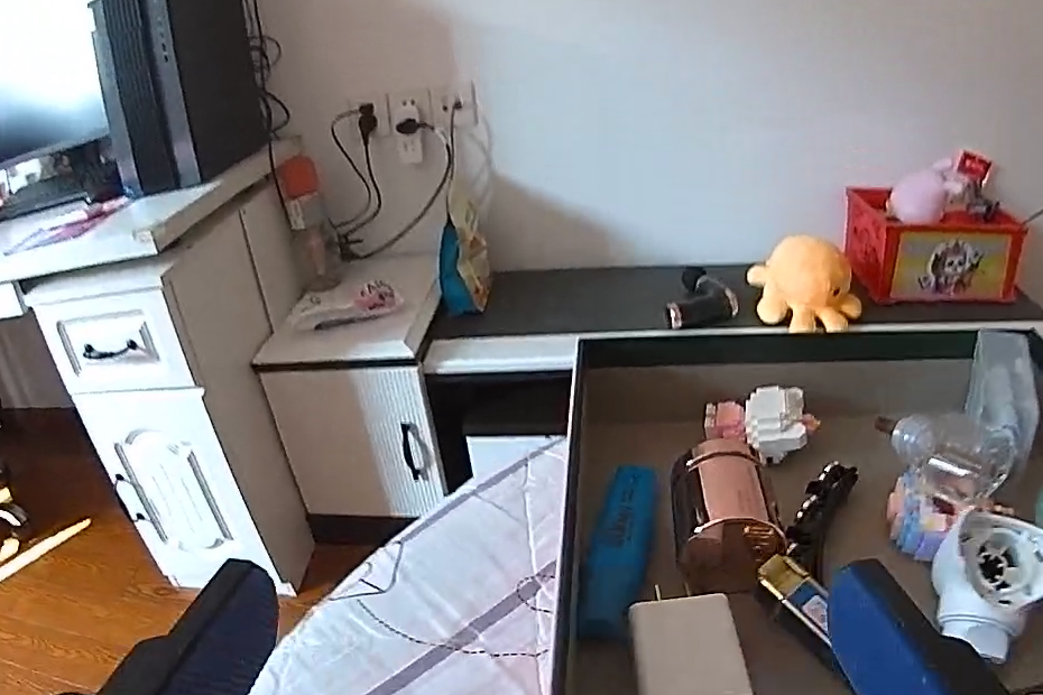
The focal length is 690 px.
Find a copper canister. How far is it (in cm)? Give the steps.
Location: (728, 529)
Opposite edges: (673, 521), (775, 510)
Span in pixels = sqrt((775 - 673)**2 + (521 - 510)**2) = 103 px
Physical span ~ 4.2 cm
Distance from the camera = focal length * physical span / span in pixels = 690 * 4.2 / 103 = 28.1 cm
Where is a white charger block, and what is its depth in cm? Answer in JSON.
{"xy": [684, 640], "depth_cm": 23.4}
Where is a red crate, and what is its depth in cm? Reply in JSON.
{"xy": [965, 256], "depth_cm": 110.3}
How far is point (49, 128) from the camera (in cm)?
110.1
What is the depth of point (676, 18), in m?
1.138
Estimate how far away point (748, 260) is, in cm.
136.3
